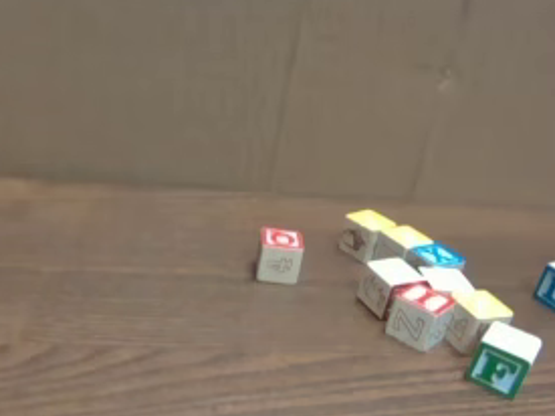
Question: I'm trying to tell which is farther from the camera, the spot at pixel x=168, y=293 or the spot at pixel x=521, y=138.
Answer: spot at pixel x=521, y=138

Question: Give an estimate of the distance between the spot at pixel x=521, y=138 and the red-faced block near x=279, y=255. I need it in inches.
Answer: 12.6

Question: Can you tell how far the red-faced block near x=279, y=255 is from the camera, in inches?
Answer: 18.8

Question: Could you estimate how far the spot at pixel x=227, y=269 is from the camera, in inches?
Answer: 19.4

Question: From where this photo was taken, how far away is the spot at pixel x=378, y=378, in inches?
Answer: 16.0

